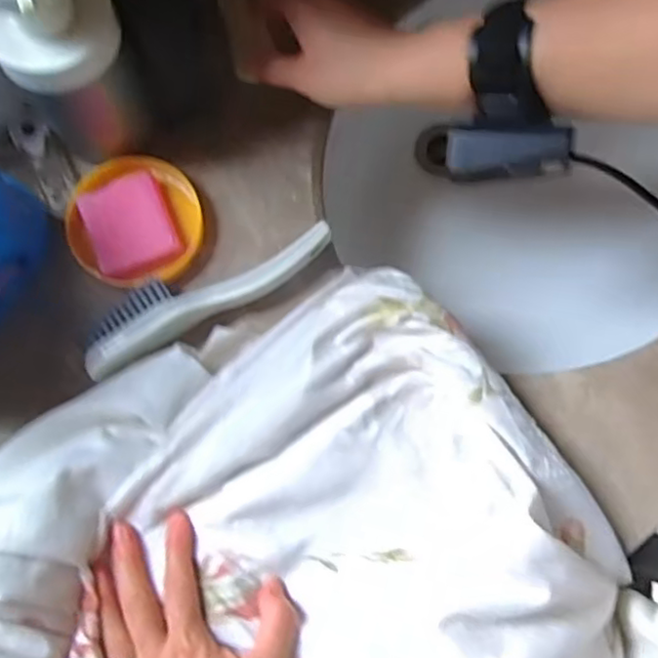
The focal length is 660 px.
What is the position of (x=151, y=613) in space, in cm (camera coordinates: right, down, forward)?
(-10.9, 17.5, 40.4)

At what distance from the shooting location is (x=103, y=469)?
0.426 meters

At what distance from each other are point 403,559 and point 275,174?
30.2 centimetres

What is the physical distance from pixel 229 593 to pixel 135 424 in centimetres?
12.9

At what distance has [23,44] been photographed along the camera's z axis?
0.391 m

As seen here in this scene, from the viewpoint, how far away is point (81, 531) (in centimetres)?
41.0

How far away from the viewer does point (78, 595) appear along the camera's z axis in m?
0.409

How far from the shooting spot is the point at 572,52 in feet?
1.117

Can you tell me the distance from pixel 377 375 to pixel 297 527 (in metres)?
0.116

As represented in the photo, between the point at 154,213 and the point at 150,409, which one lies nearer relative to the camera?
the point at 150,409

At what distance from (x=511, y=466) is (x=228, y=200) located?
0.284 m

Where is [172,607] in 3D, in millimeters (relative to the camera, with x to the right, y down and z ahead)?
(-94, 167, 394)

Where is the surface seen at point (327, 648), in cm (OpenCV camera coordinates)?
(-0.1, 19.4, 39.9)

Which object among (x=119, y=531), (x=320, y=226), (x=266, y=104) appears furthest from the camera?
(x=266, y=104)

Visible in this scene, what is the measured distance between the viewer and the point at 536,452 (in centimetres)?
43.9

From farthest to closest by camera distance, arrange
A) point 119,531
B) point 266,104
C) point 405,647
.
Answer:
point 266,104, point 119,531, point 405,647

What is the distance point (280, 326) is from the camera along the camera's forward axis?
1.554ft

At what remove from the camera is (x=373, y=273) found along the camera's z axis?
0.484m

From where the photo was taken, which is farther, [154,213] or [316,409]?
[154,213]

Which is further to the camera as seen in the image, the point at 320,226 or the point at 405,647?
the point at 320,226

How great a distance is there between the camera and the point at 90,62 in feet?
1.317

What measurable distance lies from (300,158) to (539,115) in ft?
0.694

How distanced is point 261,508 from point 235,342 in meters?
0.121
